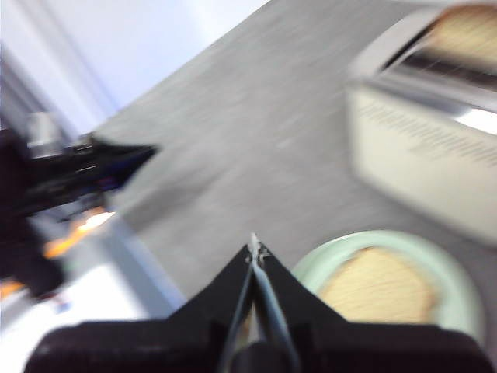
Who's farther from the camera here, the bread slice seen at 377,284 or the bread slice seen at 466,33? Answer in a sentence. My answer is the bread slice seen at 377,284.
